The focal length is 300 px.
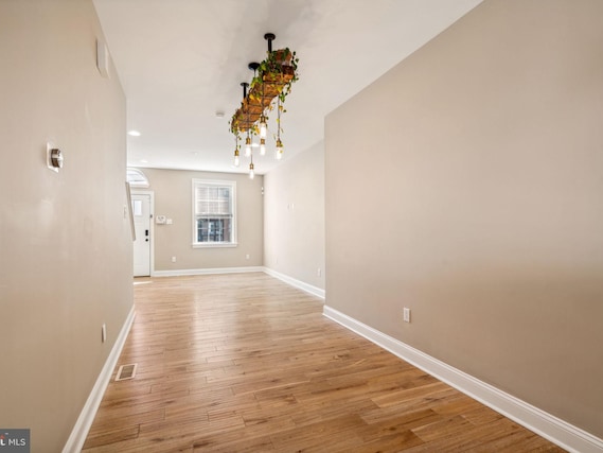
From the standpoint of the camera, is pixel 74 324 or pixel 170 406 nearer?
pixel 74 324

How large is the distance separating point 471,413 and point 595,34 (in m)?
2.20

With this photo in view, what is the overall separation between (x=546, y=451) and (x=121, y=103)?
4.28 metres

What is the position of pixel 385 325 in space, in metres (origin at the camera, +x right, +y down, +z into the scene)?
(0.82, 0.96, 2.98)

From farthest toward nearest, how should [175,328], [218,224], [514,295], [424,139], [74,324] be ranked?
[218,224] → [175,328] → [424,139] → [514,295] → [74,324]

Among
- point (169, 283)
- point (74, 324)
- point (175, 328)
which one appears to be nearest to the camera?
point (74, 324)

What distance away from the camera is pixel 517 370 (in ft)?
6.12

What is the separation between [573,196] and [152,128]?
4.80m

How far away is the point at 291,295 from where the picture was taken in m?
5.35

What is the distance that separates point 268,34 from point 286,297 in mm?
3917

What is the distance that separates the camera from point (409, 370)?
2505mm

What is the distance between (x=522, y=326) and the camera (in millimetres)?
1839

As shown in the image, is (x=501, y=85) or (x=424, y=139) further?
(x=424, y=139)

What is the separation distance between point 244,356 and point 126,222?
1.98 metres

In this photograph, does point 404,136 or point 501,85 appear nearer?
point 501,85

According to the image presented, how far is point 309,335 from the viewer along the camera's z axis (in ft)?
10.9

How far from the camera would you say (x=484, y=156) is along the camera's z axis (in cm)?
205

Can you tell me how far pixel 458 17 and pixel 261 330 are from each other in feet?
11.1

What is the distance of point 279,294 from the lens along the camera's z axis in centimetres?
542

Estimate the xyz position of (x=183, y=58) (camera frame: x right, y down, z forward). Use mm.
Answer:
(-1035, -1471, 2646)

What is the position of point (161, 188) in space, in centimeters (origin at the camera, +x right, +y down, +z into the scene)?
(-348, -95, 746)

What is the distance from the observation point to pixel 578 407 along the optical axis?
160 cm

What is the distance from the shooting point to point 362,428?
1.79m
